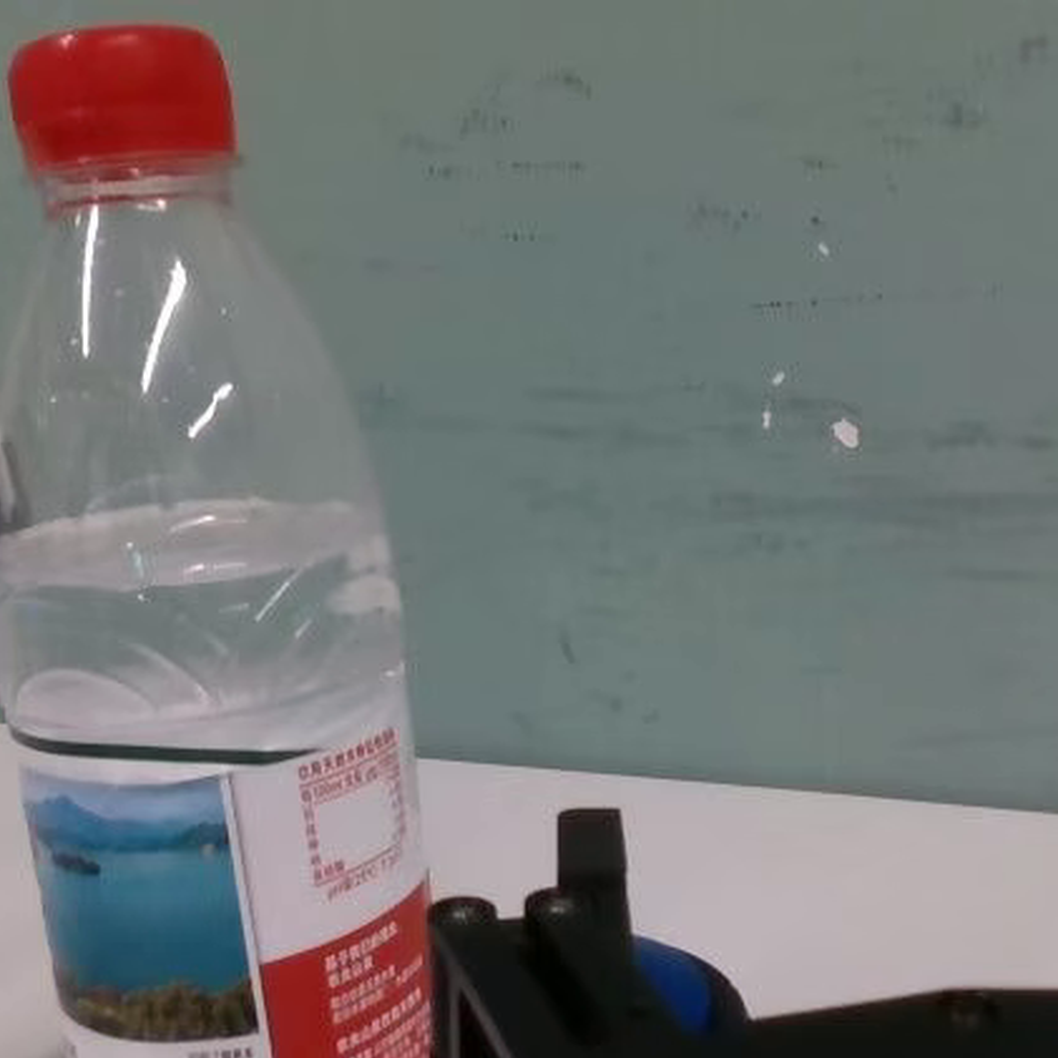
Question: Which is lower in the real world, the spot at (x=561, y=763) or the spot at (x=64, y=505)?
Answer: The spot at (x=561, y=763).

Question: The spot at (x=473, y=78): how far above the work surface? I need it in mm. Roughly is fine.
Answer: ~242 mm.

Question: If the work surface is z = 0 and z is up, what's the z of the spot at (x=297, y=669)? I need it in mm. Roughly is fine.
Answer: ~135 mm.

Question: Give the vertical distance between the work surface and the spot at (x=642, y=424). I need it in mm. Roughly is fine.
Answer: ~126 mm.

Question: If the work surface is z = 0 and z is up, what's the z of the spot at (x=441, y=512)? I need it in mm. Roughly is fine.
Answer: ~96 mm.

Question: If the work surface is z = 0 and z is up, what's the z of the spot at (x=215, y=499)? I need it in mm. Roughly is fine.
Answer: ~161 mm.

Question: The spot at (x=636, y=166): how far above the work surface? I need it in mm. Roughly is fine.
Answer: ~209 mm.

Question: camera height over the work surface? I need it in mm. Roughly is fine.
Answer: ~196 mm.

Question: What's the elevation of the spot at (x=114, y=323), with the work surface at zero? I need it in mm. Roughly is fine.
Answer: ~187 mm.

